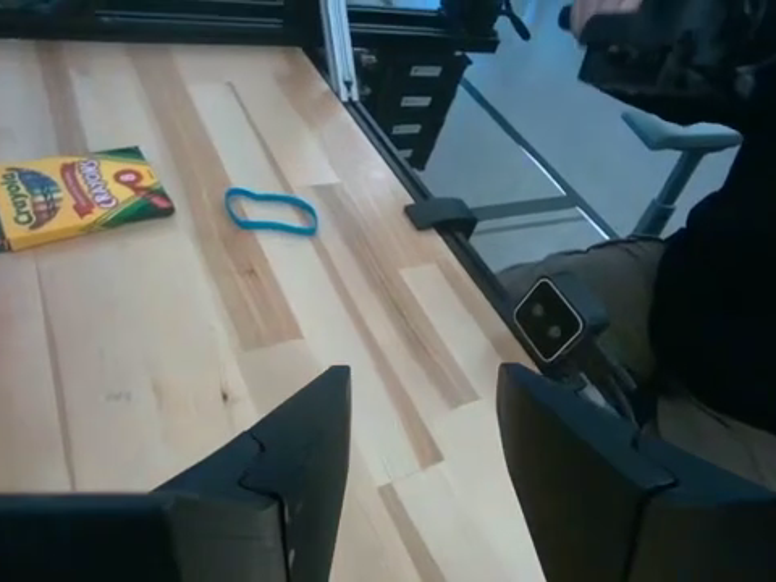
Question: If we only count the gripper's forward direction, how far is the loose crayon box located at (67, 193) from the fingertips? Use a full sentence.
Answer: The gripper's remaining advance to be level with the loose crayon box located at (67, 193) is 24.1 cm.

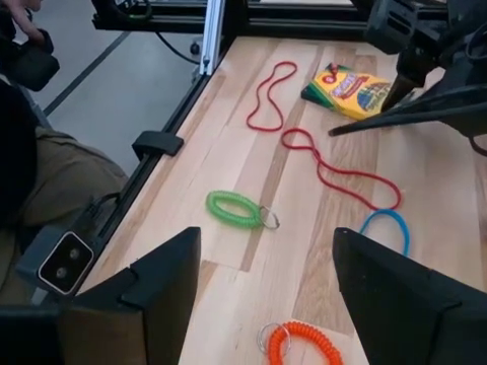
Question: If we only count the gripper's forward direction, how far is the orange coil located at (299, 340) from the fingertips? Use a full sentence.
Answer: The gripper's remaining advance to be level with the orange coil located at (299, 340) is 9.2 cm.

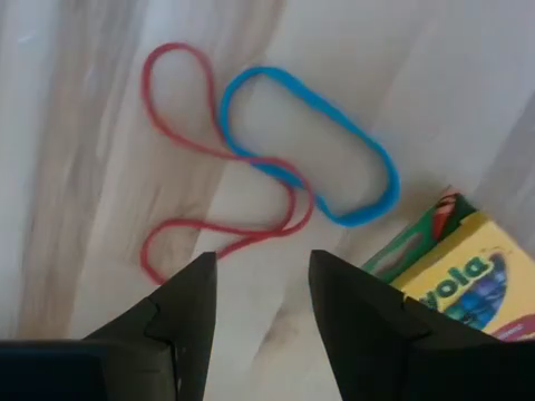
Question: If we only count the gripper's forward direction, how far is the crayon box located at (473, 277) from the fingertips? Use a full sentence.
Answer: The gripper's remaining advance to be level with the crayon box located at (473, 277) is 1.6 cm.

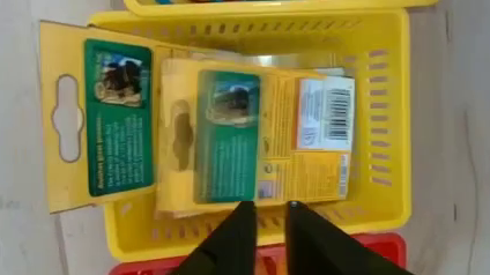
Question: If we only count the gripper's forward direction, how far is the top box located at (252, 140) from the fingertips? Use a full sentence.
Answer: The gripper's remaining advance to be level with the top box located at (252, 140) is 8.2 cm.

